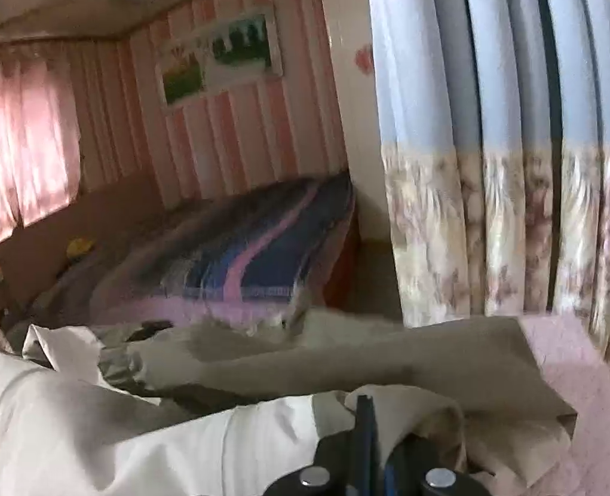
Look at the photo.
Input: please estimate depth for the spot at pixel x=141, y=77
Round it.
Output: It's 332cm away.
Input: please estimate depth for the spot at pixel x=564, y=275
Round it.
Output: It's 42cm away.
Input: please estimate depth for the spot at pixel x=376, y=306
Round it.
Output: It's 197cm away.
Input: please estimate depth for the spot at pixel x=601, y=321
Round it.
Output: It's 40cm away.
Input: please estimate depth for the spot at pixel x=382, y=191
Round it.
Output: It's 258cm away.
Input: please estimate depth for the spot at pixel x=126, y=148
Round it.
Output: It's 349cm away.
